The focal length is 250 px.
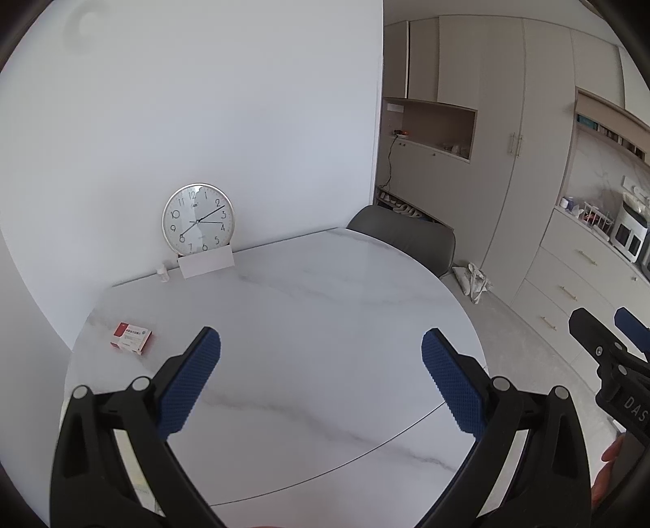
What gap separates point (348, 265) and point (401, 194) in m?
1.886

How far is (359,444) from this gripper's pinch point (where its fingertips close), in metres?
0.405

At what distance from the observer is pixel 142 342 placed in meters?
0.524

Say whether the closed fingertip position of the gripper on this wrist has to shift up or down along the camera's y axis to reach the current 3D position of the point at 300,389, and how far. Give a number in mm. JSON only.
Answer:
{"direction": "down", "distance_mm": 233}

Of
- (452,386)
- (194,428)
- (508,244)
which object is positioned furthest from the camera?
(508,244)

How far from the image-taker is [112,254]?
23.21 inches

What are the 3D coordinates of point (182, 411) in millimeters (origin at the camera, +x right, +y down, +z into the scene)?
(-51, 54, 69)

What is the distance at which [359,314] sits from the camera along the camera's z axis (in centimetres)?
66.1

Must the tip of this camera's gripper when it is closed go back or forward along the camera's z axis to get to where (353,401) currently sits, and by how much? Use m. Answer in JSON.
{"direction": "forward", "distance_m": 0.329}

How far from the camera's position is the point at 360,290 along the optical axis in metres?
0.741

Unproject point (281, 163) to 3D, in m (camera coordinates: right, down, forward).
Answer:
(-0.127, -0.324, 0.757)

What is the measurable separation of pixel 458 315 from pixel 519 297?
55.33 inches

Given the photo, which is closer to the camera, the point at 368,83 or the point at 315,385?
the point at 315,385

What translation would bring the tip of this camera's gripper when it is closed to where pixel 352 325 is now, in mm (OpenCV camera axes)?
(81, 126, 498)

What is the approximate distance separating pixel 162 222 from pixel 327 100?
0.653 metres

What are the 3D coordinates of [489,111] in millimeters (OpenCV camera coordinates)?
(1212, -1089, 1232)

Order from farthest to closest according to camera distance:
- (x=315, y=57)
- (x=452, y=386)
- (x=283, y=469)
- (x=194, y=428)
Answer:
1. (x=315, y=57)
2. (x=194, y=428)
3. (x=283, y=469)
4. (x=452, y=386)

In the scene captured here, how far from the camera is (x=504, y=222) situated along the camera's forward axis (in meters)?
1.463

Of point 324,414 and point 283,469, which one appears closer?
point 283,469

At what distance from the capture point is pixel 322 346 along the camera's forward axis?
575mm

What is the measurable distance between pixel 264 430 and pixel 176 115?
784mm

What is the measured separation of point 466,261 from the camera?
6.239 ft

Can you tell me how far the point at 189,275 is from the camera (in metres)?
0.726

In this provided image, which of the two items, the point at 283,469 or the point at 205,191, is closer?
the point at 283,469

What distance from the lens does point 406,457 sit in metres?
0.348

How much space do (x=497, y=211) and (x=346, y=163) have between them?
4.476 ft

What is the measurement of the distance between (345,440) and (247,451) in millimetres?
190
